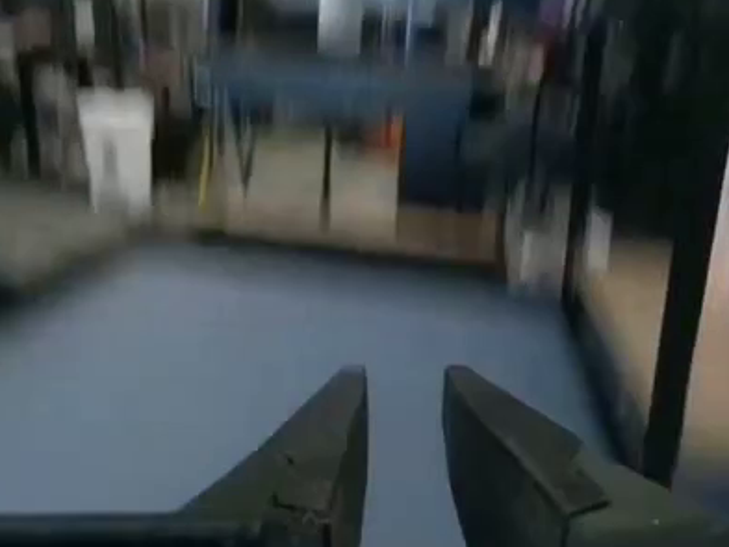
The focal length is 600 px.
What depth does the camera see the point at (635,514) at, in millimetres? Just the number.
57
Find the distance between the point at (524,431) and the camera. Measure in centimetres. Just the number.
7.8
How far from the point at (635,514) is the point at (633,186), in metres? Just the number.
0.368
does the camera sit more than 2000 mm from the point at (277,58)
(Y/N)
N
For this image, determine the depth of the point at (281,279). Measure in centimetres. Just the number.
44.0
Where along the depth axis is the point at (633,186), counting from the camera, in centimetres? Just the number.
38.6
